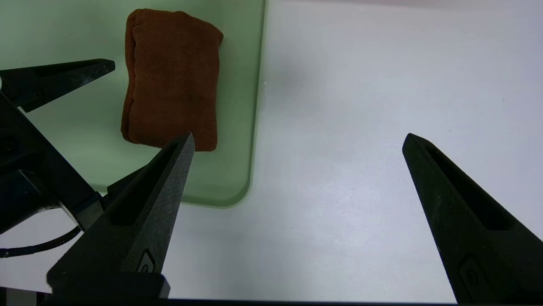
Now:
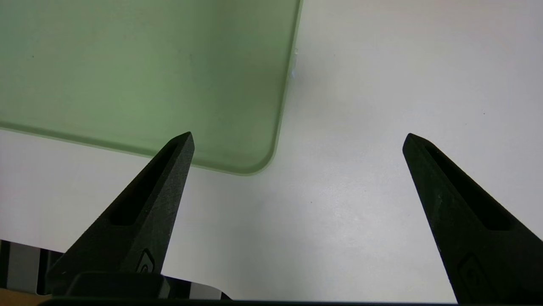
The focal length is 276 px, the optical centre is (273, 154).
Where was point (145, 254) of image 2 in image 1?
on the gripper
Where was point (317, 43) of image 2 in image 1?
[284, 74]
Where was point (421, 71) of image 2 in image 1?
[386, 94]
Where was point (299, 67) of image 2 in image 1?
[268, 99]
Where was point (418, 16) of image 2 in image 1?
[379, 42]
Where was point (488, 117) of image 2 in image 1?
[454, 134]
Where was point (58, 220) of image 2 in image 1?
[47, 264]
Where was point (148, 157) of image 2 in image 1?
hidden
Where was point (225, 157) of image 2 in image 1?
[204, 190]
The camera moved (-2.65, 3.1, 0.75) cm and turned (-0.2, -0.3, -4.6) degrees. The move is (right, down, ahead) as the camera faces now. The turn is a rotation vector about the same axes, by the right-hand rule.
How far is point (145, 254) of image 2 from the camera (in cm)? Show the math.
Match in image 1: it moves with the camera, so can't triangulate
Depth: about 7.3 cm
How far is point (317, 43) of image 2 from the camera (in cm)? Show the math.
Match in image 1: (284, 74)
Lens distortion: small
Without the rotation = (284, 74) rotated by (0.2, 0.3, 4.6) degrees = (292, 74)
Shift in y = 74 - 43 = 31 px
Pixels from centre = 74 - 154 = -80 px
Depth = (focal length * move down - pixels from centre * move ahead) / shift = (276 * 3.1 - (-80) * 0.75) / 31 = (855.6 - (-60)) / 31 = 915.6 / 31 = 29.5 cm
